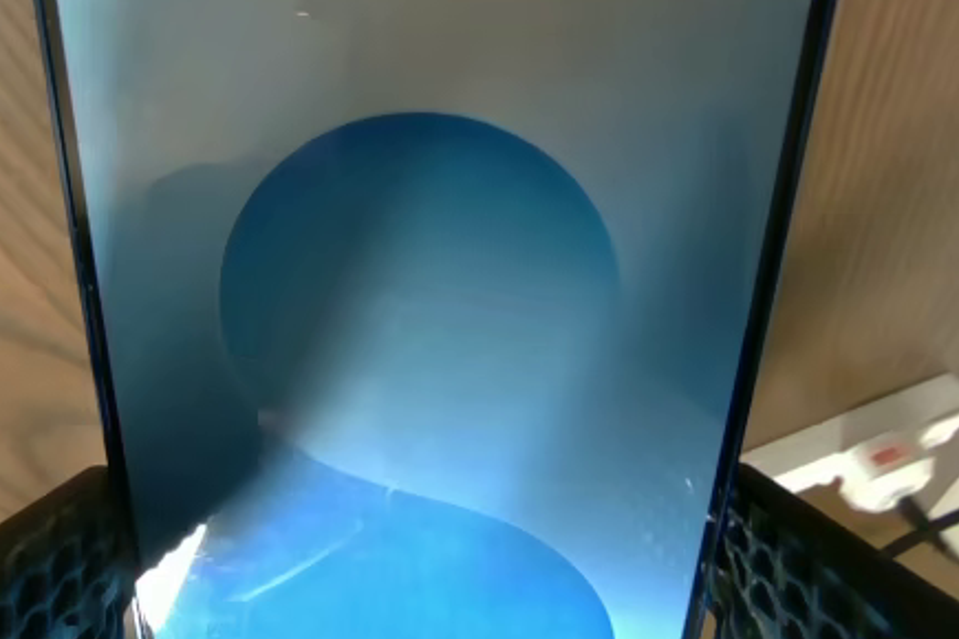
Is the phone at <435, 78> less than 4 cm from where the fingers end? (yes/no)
no

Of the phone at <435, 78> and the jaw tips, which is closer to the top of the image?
the phone at <435, 78>

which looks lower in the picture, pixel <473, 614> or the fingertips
pixel <473, 614>

